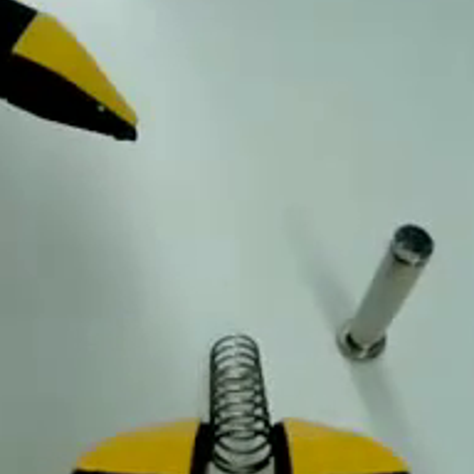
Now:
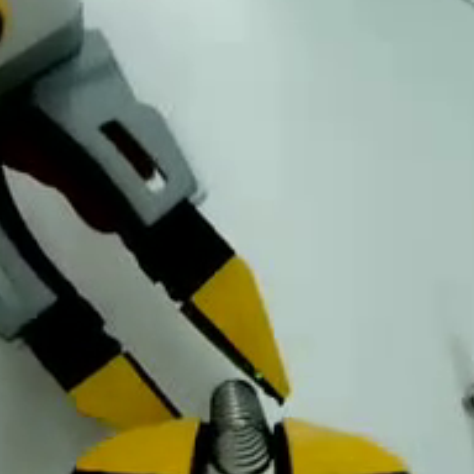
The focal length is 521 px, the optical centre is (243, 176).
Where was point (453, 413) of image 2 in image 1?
[328, 357]
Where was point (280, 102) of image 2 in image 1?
[111, 50]
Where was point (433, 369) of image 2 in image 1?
[293, 306]
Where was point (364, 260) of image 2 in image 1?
[198, 191]
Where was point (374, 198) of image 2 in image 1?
[211, 128]
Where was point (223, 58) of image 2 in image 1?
hidden
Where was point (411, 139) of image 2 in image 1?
[257, 67]
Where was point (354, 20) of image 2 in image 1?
out of view
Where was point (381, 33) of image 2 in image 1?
out of view
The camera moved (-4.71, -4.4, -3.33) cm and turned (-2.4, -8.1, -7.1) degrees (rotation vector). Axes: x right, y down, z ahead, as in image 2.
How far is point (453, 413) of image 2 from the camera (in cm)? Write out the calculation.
Same point in image 1: (328, 357)
Lens distortion: too large to triangulate
Estimated depth ~ 19.6 cm
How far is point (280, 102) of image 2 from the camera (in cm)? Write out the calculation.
Same point in image 1: (111, 50)
Lens distortion: too large to triangulate
Estimated depth ~ 31.9 cm
